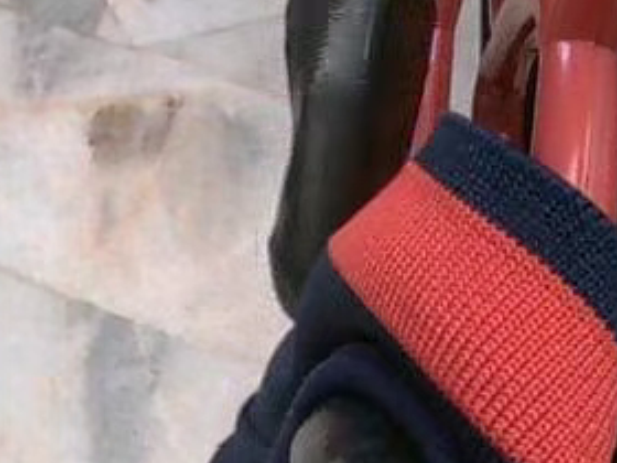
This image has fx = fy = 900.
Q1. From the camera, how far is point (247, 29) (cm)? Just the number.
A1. 107.1

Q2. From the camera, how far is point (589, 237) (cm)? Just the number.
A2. 6.7

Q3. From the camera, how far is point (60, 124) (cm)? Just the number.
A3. 100.3

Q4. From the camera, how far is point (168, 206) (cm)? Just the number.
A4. 95.2

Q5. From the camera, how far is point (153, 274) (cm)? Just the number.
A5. 91.3

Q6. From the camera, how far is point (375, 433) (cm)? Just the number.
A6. 7.3

